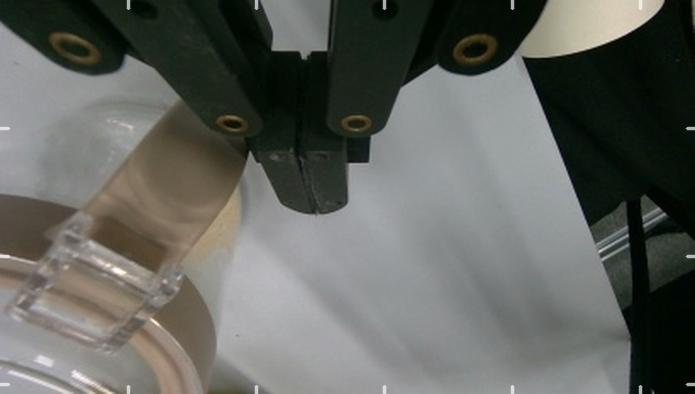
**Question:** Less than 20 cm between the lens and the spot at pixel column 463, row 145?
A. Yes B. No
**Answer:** A

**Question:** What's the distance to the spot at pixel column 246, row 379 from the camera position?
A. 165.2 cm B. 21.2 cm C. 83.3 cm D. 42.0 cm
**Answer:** B

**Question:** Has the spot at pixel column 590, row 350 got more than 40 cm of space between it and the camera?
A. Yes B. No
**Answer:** B

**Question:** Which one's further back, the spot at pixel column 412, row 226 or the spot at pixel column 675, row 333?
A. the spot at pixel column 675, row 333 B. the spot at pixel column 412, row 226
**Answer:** A

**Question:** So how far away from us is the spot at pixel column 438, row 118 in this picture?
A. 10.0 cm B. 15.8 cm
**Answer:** B

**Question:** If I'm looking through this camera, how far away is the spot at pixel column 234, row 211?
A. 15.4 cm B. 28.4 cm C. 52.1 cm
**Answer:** A

